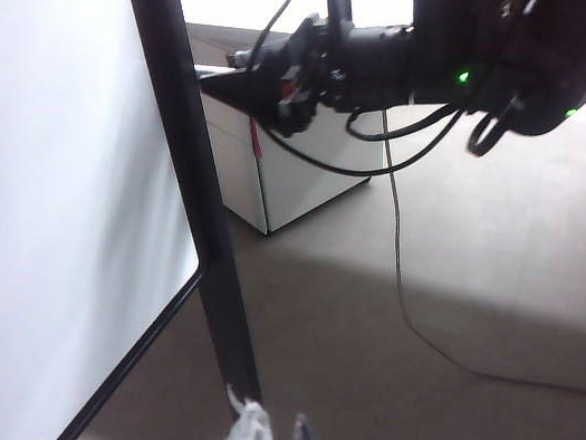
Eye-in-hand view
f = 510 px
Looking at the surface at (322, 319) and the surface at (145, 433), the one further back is the surface at (322, 319).
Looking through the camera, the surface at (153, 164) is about 0.4 m away.
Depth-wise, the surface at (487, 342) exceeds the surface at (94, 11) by 0.9 m.
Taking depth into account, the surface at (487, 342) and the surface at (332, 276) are 0.5 m apart.
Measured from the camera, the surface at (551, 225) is 1.6 m away.
